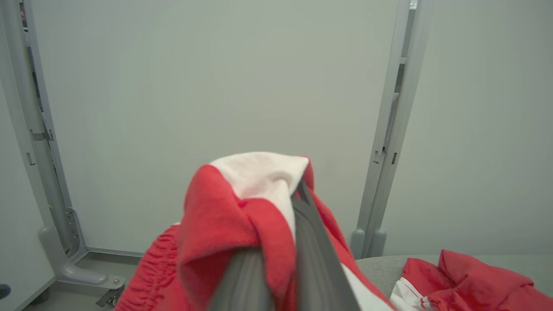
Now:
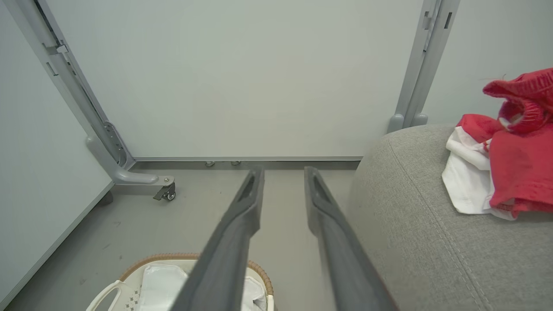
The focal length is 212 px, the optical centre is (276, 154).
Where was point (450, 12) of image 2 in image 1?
[395, 152]
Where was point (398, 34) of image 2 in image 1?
[354, 164]
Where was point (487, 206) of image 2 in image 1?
out of view
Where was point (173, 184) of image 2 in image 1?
[122, 287]
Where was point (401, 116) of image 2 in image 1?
[362, 231]
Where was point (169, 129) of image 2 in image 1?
[134, 223]
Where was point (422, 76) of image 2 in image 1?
[377, 198]
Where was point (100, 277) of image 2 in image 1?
out of view
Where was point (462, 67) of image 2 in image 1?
[409, 193]
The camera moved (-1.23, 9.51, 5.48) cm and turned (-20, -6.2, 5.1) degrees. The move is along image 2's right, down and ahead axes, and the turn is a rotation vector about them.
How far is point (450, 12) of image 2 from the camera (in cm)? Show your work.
In image 1: (395, 152)
Lens distortion: too large to triangulate
Estimated depth ~ 47.9 cm
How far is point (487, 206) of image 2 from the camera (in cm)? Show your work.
In image 1: out of view, so can't triangulate
Estimated depth ~ 21.4 cm
